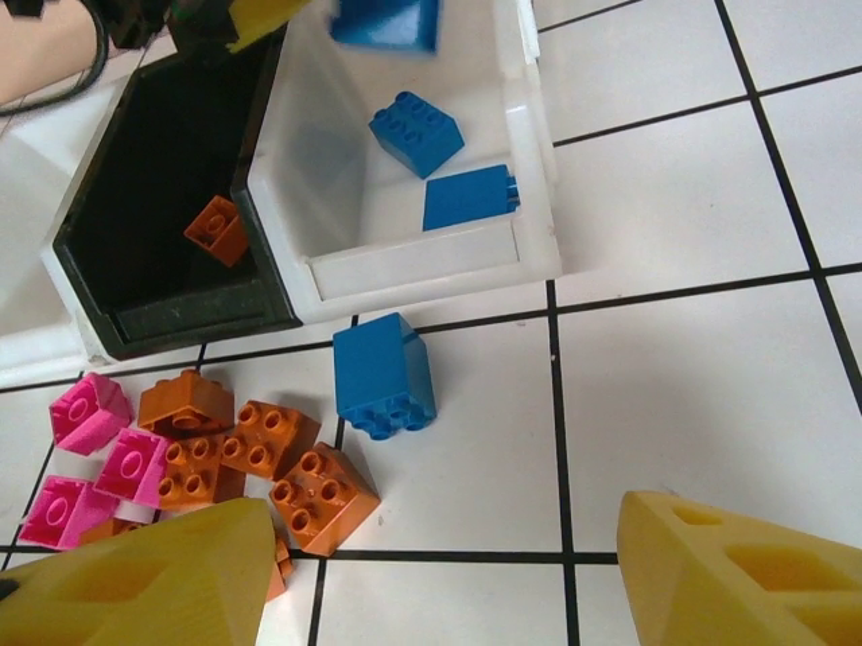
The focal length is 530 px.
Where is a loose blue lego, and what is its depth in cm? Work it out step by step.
Location: (383, 374)
Edges: (371, 320), (391, 436)
Size in the image = √((391 − 371)² + (436 − 320)²) = 118 px
True size ≈ 5.0 cm
Distance = focal length × true size / size in the image = 530 × 5.0 / 118 = 22.5 cm
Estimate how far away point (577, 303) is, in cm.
23.0
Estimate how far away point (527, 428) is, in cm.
21.3
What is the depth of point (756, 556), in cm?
6.9
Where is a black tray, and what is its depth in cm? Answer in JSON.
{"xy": [81, 221], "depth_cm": 27.2}
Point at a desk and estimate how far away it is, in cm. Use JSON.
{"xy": [674, 350], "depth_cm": 20.5}
